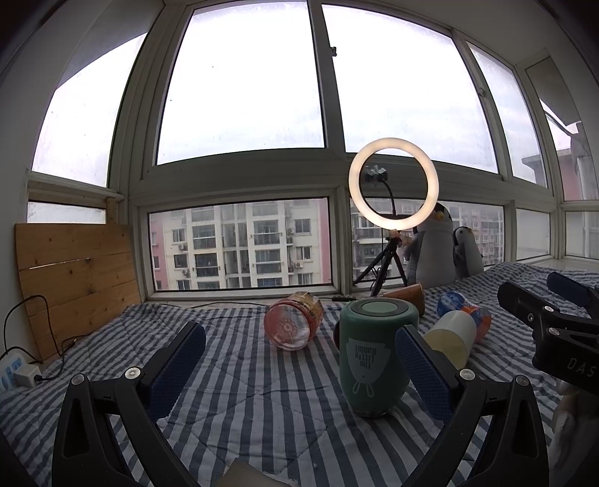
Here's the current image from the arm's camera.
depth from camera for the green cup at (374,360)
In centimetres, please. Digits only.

17.2

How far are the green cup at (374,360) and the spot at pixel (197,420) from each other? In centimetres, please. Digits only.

19.4

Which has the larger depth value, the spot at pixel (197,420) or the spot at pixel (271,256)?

spot at pixel (271,256)

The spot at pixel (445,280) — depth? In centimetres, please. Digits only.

62.5

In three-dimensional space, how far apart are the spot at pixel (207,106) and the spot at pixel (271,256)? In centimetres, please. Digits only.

57.8

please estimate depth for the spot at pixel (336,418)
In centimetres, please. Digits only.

19.3

